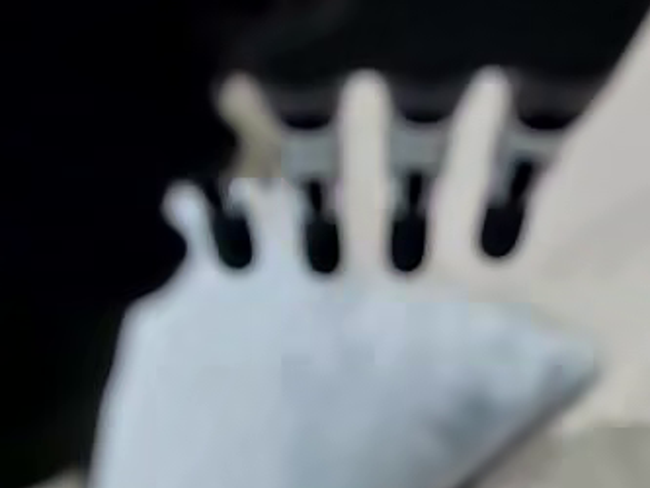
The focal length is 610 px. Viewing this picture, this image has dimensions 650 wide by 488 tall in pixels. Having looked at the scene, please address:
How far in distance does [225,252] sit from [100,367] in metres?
0.091

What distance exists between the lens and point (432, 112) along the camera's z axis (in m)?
0.110

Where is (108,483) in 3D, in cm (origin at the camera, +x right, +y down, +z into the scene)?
(-9.2, 10.1, 25.5)

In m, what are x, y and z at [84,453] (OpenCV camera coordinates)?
(-0.027, 0.023, 0.068)

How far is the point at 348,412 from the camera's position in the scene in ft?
0.793

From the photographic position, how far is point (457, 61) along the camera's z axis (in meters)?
0.087

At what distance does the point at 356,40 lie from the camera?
0.083m

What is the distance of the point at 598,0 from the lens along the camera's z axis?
0.259ft

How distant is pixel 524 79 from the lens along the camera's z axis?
0.302 ft

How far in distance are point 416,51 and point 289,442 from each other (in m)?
0.189

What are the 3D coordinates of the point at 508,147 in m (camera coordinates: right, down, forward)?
(0.034, -0.018, 0.118)

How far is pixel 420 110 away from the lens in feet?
0.354

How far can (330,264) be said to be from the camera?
0.156 meters

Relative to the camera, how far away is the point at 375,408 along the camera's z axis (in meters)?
0.239
